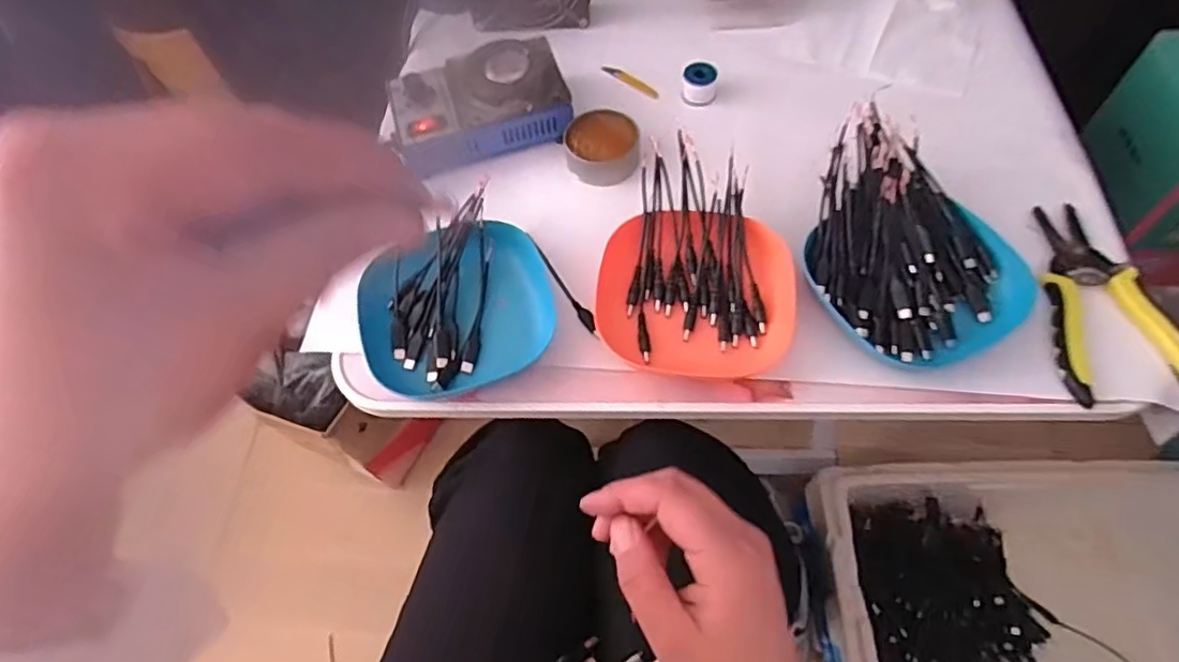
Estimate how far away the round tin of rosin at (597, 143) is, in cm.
56.6
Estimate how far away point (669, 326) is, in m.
0.473
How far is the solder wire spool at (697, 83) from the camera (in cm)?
59.9
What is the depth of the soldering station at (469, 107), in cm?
57.3
